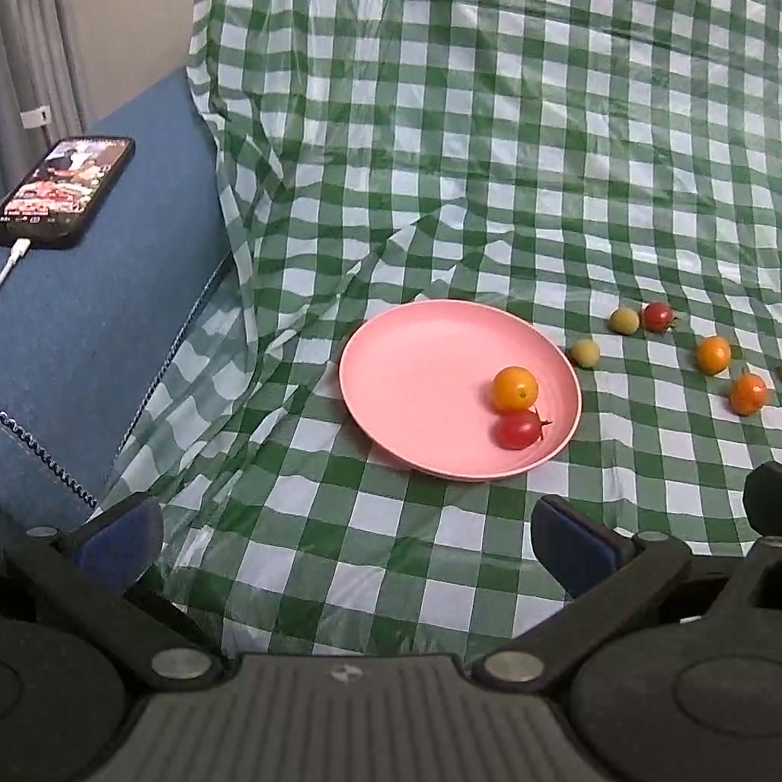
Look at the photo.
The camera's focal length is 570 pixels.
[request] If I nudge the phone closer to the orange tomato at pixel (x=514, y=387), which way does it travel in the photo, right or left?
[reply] right
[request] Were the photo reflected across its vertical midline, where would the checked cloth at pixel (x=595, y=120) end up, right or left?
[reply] left
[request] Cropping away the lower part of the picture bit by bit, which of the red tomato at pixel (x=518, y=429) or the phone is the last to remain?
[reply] the phone
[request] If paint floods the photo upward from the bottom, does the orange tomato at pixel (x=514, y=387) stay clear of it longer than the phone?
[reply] no
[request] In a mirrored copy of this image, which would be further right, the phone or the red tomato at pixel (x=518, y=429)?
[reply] the phone
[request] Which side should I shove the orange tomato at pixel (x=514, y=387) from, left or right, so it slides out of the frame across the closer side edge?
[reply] left
